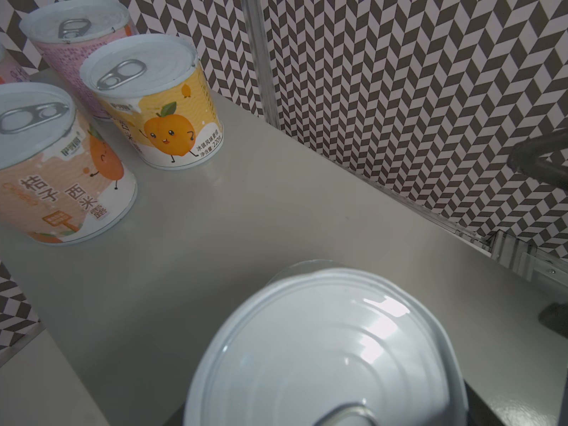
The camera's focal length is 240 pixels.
Q1. Does the point at [169, 77] appear deeper in the image than the point at [219, 387]? Yes or no?
A1. yes

Q2. The point at [226, 86]: how much farther than the point at [103, 158]? No need to be exact.
A2. 48 centimeters

Q3. Looking at this photo, what's the depth of the point at [322, 382]? No need to be exact.
A3. 6 centimeters

Q4. Estimate the camera's range to the point at [400, 237]. No need to be exact.
A4. 16 centimeters

Q5. What's the distance from my viewpoint to the point at [370, 86]? No need to be exact.
A5. 53 centimeters

Q6. What's the spatial distance between the point at [103, 158] and the point at [169, 77]? No need to be exact.
A6. 7 centimeters

Q7. Using depth, how far is the point at [370, 86] from the point at [322, 382]? No need to be exact.
A7. 60 centimeters

